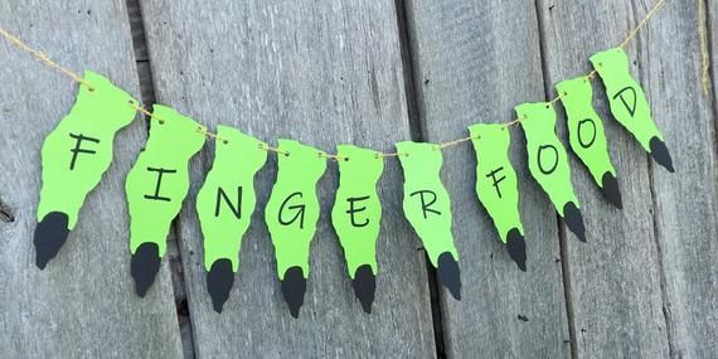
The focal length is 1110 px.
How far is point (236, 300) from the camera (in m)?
0.999
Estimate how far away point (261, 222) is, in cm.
100.3
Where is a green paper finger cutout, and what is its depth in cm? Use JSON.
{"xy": [78, 159], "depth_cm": 92.9}
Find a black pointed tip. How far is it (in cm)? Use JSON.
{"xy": [49, 237], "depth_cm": 92.5}
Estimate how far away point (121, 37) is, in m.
0.949
